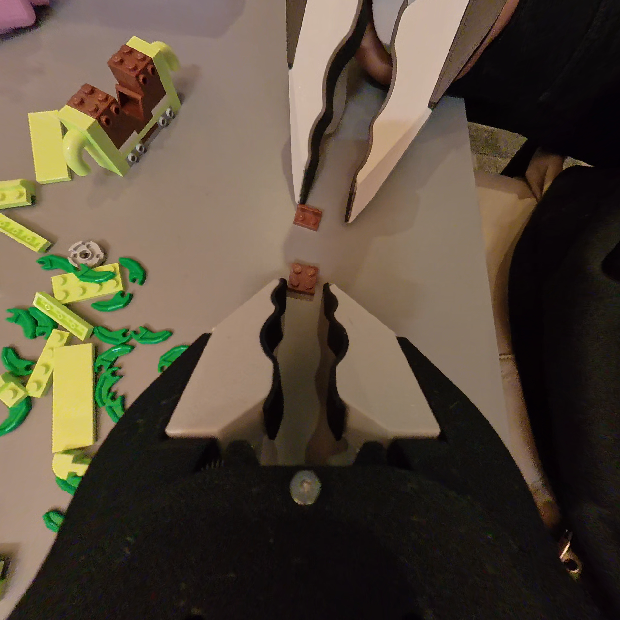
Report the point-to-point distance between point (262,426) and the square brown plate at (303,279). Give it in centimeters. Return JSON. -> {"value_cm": 9.7}
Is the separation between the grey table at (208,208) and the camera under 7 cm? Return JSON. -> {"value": false}
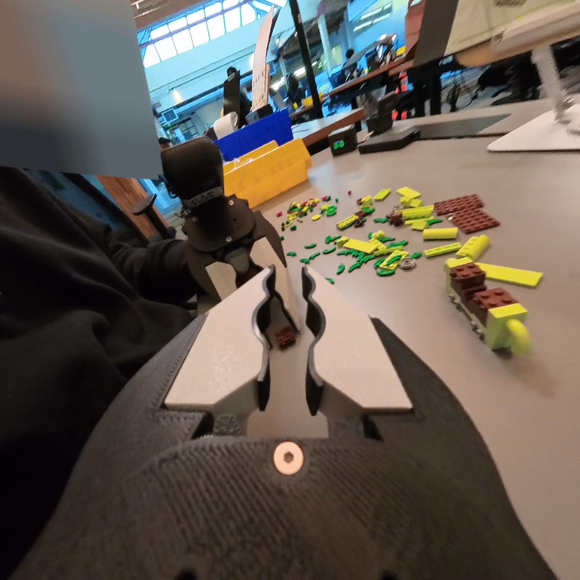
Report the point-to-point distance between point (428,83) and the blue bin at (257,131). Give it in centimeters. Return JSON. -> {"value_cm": 198.1}
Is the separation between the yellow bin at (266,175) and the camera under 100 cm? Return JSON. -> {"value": true}
